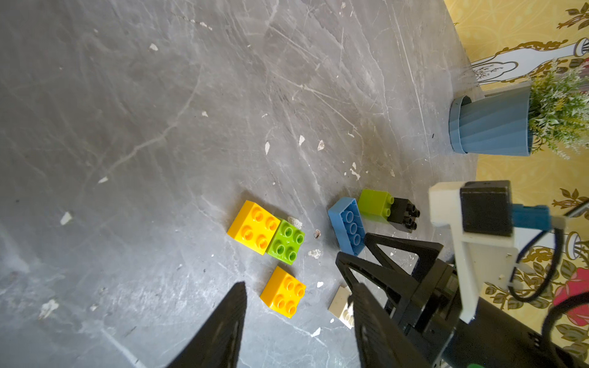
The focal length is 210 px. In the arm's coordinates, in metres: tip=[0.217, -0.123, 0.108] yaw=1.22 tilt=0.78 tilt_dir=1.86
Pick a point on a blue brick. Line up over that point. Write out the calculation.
Blue brick: pixel (344, 213)
Where the gripper would land: (222, 238)
Offset right in the picture ≈ 0.134 m
Offset up in the picture ≈ 0.007 m
Picture right, in the arm's axes = (cos(yaw), sin(yaw)) = (cos(1.22), sin(1.22)) = (0.344, 0.939)
Picture up, in the arm's axes = (-sin(yaw), cos(yaw)) = (-0.939, 0.344)
Move = offset right × picture right + offset up × picture up = 0.134 × (0.344, 0.939) + 0.007 × (-0.939, 0.344) = (0.040, 0.128) m
New position = tip + move = (0.217, -0.123) + (0.040, 0.128) = (0.257, 0.005) m
Distance to move = √(0.040² + 0.128²) = 0.134 m
Already lined up (within 0.02 m)? 0.134 ≥ 0.02, so no
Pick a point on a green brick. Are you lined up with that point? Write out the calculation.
Green brick: pixel (287, 240)
Where the gripper would land: (222, 238)
Offset right in the picture ≈ 0.055 m
Offset up in the picture ≈ -0.008 m
Picture right, in the arm's axes = (cos(yaw), sin(yaw)) = (cos(1.22), sin(1.22)) = (0.344, 0.939)
Picture up, in the arm's axes = (-sin(yaw), cos(yaw)) = (-0.939, 0.344)
Move = offset right × picture right + offset up × picture up = 0.055 × (0.344, 0.939) + (-0.008) × (-0.939, 0.344) = (0.026, 0.049) m
New position = tip + move = (0.217, -0.123) + (0.026, 0.049) = (0.243, -0.074) m
Distance to move = √(0.026² + 0.049²) = 0.055 m
Lined up (within 0.02 m)? 0.055 ≥ 0.02, so no
